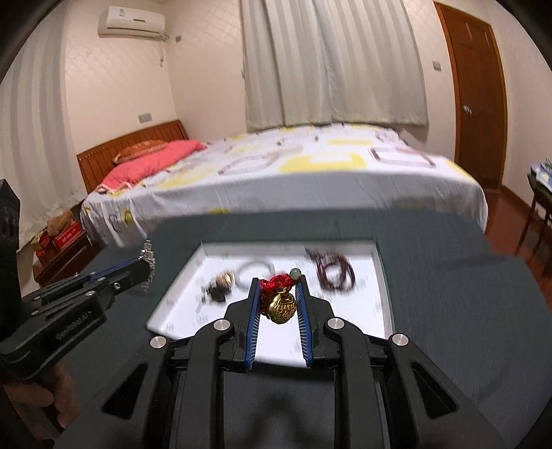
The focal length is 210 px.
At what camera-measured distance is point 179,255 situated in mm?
442

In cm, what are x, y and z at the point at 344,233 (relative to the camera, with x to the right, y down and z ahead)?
(13.9, 0.3, 43.5)

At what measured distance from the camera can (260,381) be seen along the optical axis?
7.67 inches

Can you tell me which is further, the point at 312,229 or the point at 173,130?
the point at 173,130

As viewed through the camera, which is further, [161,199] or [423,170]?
[161,199]

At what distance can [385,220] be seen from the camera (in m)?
0.446

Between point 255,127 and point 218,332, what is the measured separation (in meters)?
2.048

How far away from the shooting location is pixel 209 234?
1.712ft

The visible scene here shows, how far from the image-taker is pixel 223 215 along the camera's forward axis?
621 mm

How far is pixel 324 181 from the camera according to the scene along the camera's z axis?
536 millimetres

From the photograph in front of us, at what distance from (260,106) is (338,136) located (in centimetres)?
101.1

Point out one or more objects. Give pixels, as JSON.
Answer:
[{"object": "pale bangle", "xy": [257, 269]}, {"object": "dark bead string", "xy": [331, 271]}]

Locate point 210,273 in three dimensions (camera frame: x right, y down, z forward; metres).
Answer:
(-0.126, 0.076, 0.371)

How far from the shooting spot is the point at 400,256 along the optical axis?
0.330 metres

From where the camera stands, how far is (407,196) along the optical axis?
477 mm

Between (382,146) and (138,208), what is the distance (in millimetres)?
1088

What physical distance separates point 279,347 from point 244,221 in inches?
15.00

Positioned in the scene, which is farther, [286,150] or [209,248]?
[286,150]
